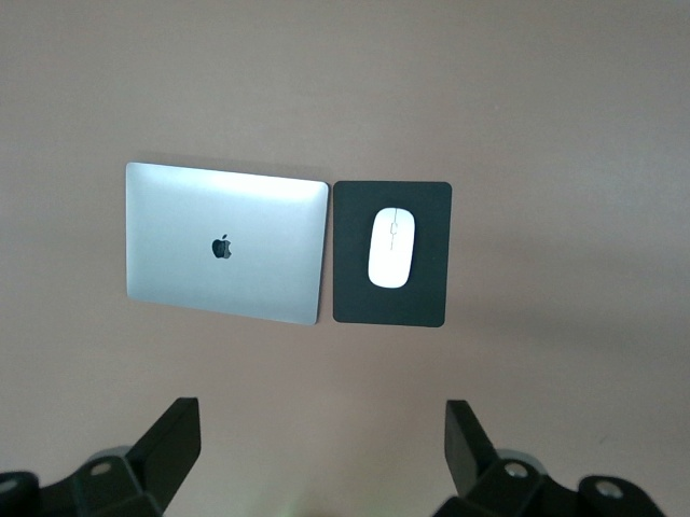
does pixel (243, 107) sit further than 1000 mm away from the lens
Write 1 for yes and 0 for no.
0
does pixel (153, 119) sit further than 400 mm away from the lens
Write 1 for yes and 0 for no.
1
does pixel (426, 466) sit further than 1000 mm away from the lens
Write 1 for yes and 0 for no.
0
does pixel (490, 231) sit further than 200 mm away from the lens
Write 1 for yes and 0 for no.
1
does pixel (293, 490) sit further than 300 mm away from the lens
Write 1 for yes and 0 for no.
1
